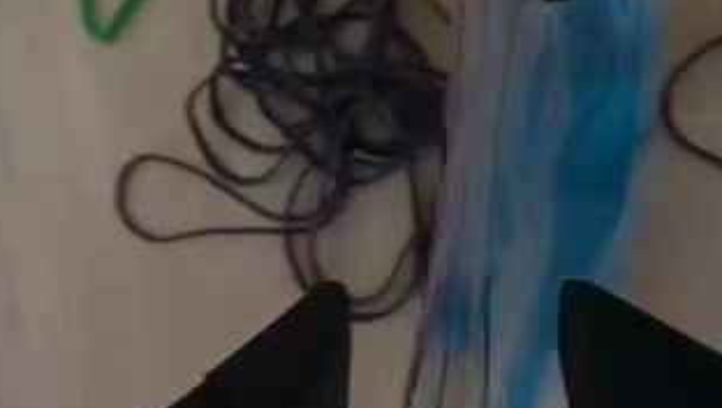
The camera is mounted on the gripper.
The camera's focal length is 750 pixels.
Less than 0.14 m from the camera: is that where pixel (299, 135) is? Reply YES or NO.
NO

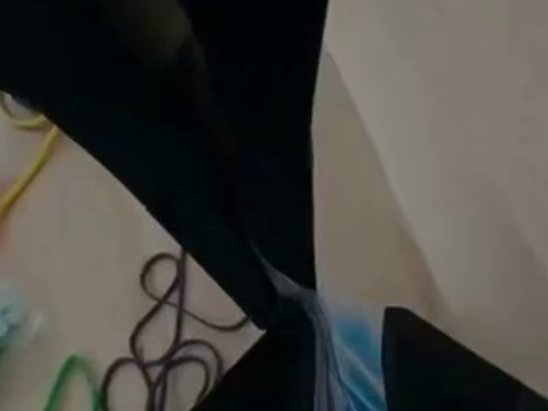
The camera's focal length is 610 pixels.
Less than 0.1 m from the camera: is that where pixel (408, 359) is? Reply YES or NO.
YES

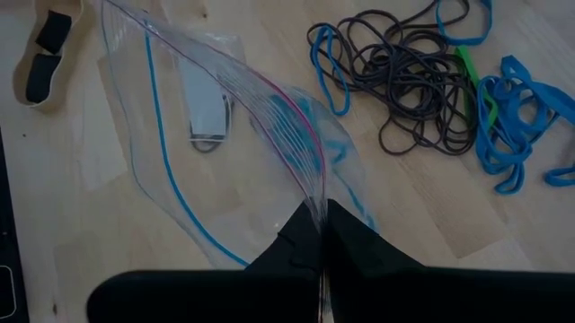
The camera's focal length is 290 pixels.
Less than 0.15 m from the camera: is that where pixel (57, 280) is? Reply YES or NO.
NO

